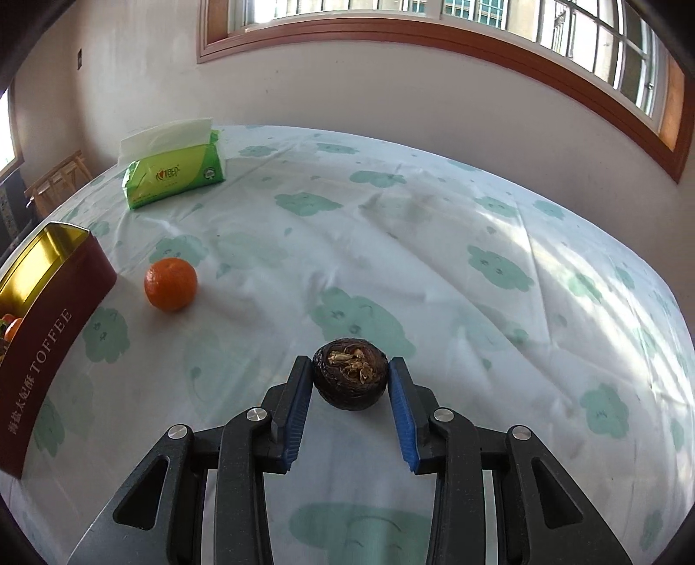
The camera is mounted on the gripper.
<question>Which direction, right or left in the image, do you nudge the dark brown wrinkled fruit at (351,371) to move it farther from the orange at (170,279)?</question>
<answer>right</answer>
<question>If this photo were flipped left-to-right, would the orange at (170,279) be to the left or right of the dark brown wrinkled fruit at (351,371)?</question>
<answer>right</answer>
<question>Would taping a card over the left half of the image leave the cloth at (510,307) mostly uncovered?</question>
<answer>yes</answer>
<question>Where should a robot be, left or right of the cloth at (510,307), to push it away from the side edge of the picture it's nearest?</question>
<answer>right</answer>
